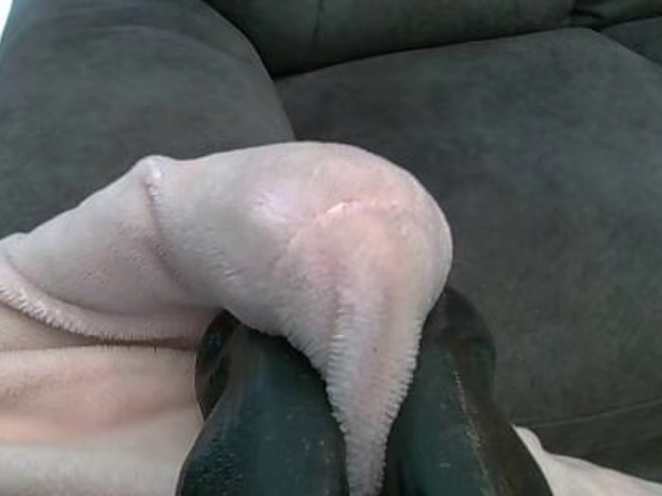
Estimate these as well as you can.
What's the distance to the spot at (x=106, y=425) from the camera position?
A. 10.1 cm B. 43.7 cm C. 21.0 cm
A.
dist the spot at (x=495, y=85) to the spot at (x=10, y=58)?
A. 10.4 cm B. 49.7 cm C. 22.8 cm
B.
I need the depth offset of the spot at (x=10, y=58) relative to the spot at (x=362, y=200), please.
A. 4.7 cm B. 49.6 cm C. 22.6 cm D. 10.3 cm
B.
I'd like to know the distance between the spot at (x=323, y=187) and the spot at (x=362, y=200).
0.5 cm.
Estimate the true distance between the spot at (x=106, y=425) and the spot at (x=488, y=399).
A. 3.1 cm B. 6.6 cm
B.
